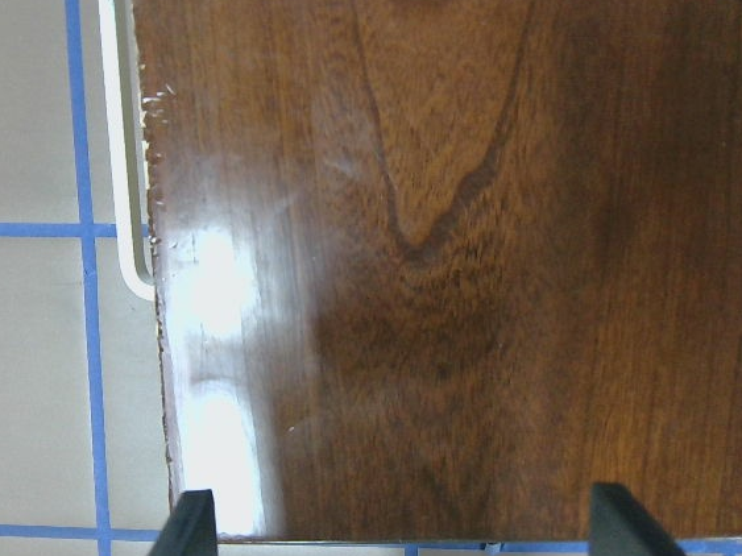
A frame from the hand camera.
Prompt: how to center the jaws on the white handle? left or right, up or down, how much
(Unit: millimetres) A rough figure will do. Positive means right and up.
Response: (-118, 74)

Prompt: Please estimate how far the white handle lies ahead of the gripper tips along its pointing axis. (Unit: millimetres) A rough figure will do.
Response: 133

